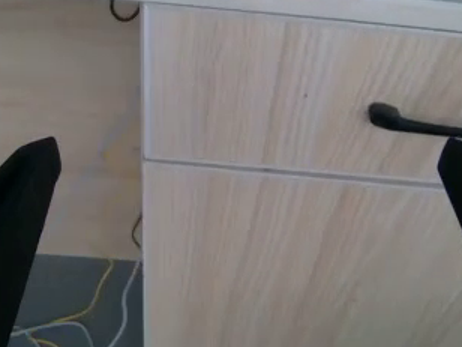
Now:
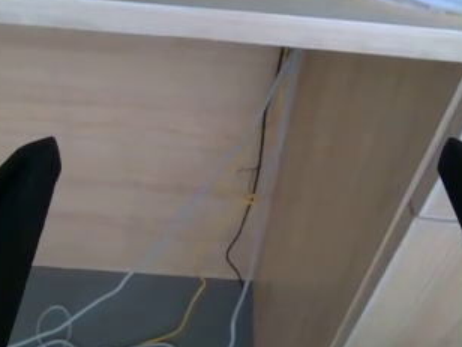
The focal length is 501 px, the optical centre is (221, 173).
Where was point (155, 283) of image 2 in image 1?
[70, 264]
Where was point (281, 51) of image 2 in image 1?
hidden
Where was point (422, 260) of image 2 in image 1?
[171, 204]
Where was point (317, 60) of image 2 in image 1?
hidden
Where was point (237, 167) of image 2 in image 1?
[132, 147]
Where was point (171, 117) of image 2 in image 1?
[61, 97]
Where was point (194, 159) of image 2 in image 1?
[90, 140]
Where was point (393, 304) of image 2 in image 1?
[167, 251]
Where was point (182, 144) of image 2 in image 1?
[76, 124]
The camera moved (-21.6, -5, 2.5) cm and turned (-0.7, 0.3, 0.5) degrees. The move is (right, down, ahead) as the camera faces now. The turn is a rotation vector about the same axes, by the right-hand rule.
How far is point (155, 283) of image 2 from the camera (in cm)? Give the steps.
Match in image 1: (70, 264)
Lens distortion: small
Without the rotation = (70, 264) rotated by (0.7, -0.3, -0.5) degrees = (68, 259)
Shift in x = 68 - 155 = -87 px
Pixels from centre = 68 - 221 = -153 px
Depth = (focal length · move right - pixels from centre · move ahead) / shift = (501 · (-21.6) - (-153) · 2.5) / (-87) = (-10821.6 - (-382.5)) / (-87) = -10439.1 / (-87) = 120.0 cm
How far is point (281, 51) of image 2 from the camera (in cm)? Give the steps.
Match in image 1: hidden, so can't triangulate
Depth by eye ≈ 81.2 cm
